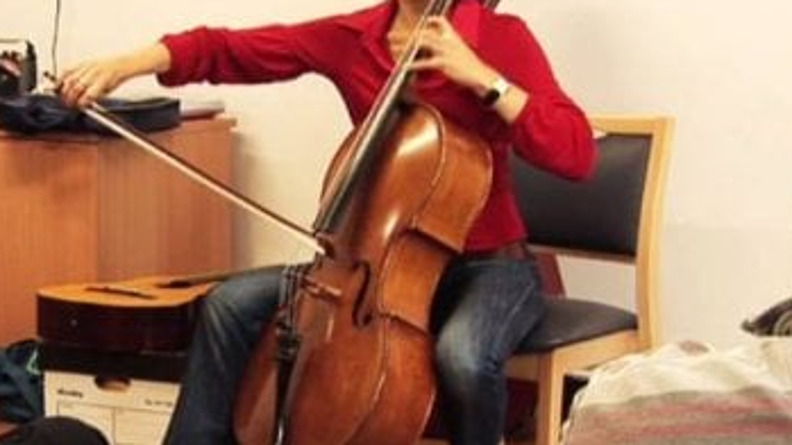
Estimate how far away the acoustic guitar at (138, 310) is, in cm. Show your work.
Edges: (36, 296), (209, 292)
Real size ≈ 36.0 cm
Size in pixels = √((209 − 36)² + (296 − 292)²) = 173 px
Focal length ≈ 1520 px
Distance from the camera = focal length × real size / size in pixels = 1520 × 36.0 / 173 = 316.3 cm
